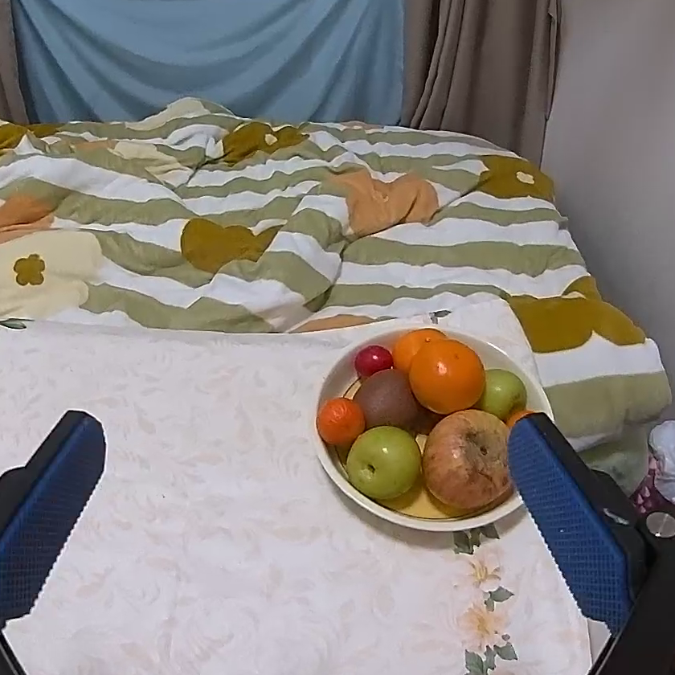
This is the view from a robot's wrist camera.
Input: Which side should I shove the blue cloth @ [206, 30] from, right or left, so it slides out of the frame across the more distant side edge?
Output: left
Input: If each half of the frame held a separate inventory, which half's inventory, right or left, would contain the blue cloth @ [206, 30]?
Output: left
Input: Would the cream bowl @ [531, 375] appear on the right or left if this photo were shown unmirrored?
Output: right
